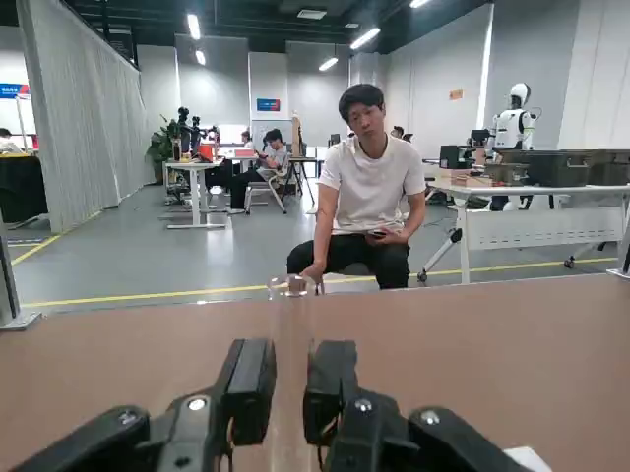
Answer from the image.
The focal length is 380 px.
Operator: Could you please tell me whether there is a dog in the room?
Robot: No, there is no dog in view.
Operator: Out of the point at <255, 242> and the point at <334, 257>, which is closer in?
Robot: The point at <334, 257> is nearer the lens.
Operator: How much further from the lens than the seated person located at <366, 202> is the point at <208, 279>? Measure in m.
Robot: About 1.24 m further away.
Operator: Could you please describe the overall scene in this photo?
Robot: The photo shows a large indoor workspace with a grey floor, desks and several people, seen from behind a pair of black gripper jaws over a brown tabletop. A clear, tube-like object stands upright between the jaws, and a man sits facing the table just beyond it. A white and black humanoid robot stands in the background on the right.
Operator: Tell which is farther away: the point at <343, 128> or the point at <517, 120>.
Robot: The point at <343, 128> is the more distant one.
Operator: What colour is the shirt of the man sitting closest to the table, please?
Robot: His shirt is white.
